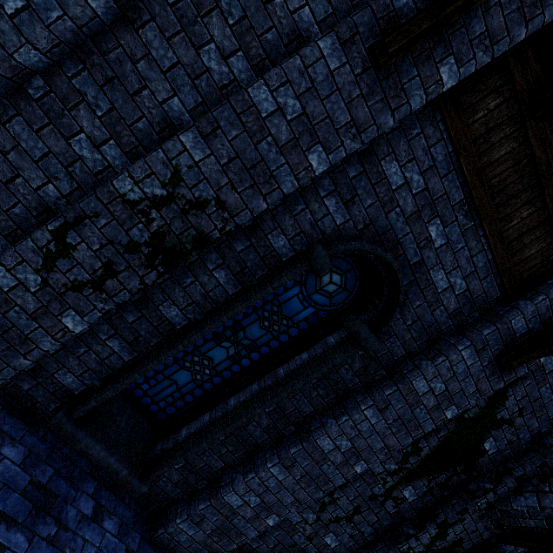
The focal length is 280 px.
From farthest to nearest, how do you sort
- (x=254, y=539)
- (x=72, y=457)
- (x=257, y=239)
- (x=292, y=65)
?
(x=254, y=539) → (x=72, y=457) → (x=257, y=239) → (x=292, y=65)

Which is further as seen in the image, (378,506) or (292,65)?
(378,506)

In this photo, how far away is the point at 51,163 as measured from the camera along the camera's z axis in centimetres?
271

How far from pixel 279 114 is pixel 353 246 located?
1.49m

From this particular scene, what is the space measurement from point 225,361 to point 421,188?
3.41 meters

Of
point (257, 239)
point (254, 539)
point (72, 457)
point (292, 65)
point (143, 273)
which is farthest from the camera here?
point (254, 539)

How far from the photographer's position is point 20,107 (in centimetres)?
256

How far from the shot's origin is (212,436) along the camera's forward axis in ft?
11.5

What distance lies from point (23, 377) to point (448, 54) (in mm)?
5673

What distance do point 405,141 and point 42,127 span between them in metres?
3.66

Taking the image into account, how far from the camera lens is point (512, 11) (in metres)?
2.60

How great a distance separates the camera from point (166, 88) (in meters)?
2.66

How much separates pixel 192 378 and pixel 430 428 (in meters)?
3.47

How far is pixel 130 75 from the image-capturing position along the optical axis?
259 centimetres

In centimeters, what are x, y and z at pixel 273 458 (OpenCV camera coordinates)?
(-3, 247, 379)

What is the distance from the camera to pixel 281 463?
3757 mm

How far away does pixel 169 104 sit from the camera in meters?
2.70

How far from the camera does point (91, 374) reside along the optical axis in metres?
3.36

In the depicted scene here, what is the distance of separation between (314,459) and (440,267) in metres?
3.06

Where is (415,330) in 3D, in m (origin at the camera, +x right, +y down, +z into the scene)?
(1.89, 0.73, 3.79)

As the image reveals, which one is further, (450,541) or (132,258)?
(450,541)

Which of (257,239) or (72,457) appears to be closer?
(257,239)

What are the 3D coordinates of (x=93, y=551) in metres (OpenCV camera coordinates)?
(-2.08, 3.12, 3.17)
